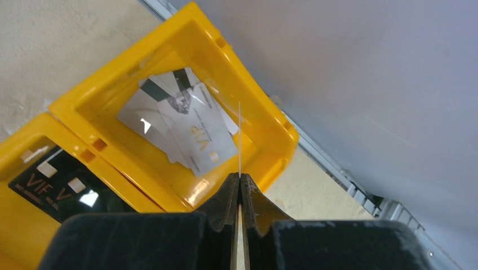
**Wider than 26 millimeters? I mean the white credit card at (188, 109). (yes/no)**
Yes.

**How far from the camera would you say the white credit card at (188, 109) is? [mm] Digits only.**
254

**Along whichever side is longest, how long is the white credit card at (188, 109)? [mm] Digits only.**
87

